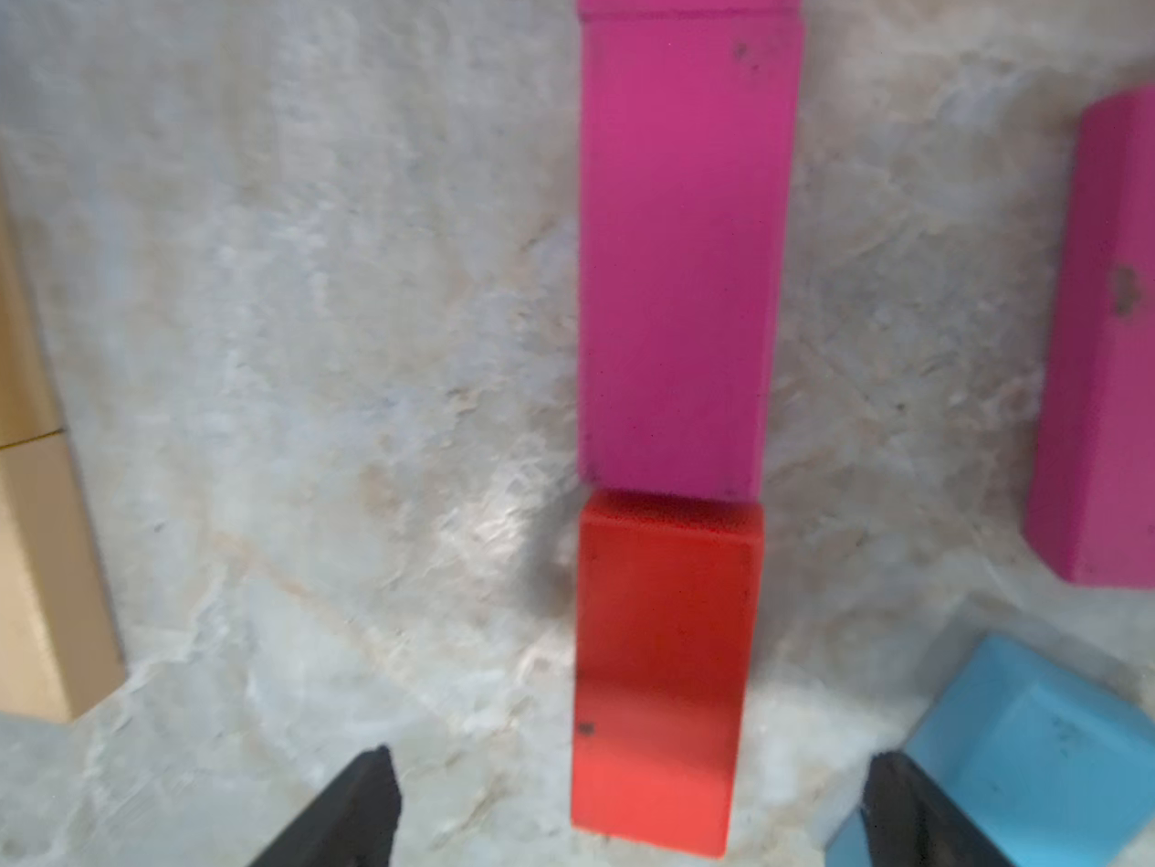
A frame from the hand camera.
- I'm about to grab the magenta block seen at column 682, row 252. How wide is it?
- Around 2.8 centimetres, I'd say.
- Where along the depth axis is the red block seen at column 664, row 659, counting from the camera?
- Estimated at 10.3 centimetres.
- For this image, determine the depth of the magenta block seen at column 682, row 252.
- It's roughly 8.5 centimetres from the lens.
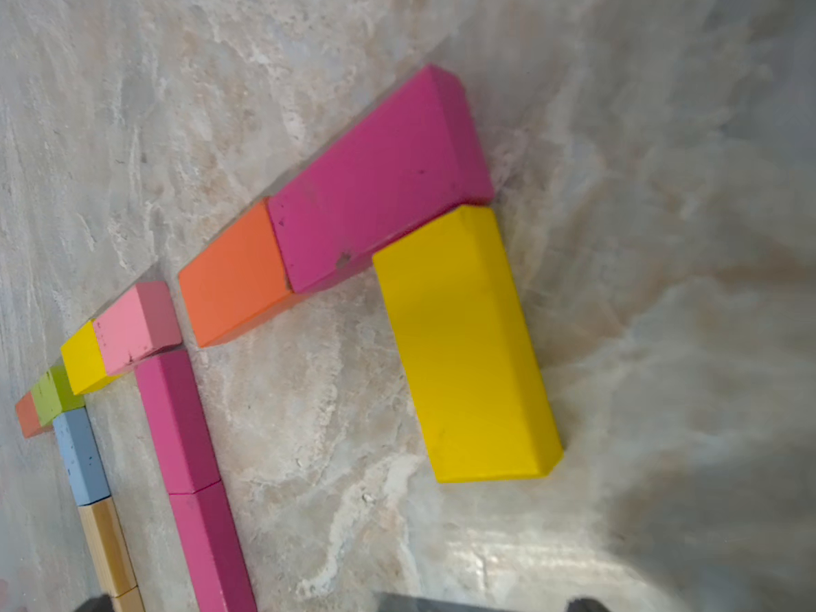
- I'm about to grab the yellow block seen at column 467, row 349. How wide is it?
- Around 3.1 centimetres, I'd say.
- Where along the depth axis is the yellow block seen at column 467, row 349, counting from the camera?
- Estimated at 10.7 centimetres.
